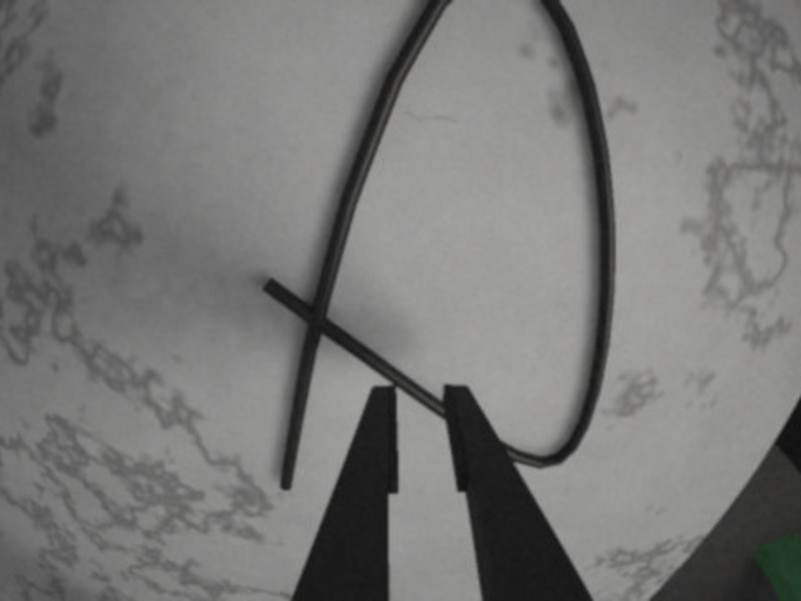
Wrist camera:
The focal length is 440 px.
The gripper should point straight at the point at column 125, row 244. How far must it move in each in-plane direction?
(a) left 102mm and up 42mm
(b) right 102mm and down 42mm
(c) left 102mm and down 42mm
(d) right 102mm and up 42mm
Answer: (a) left 102mm and up 42mm
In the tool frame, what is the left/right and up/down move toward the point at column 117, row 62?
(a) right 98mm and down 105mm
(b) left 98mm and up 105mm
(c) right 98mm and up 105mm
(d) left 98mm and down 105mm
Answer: (b) left 98mm and up 105mm
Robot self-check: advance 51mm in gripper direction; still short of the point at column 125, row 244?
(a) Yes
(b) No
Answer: (b) No
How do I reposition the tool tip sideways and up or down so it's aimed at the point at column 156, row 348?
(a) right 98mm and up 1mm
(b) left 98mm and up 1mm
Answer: (b) left 98mm and up 1mm
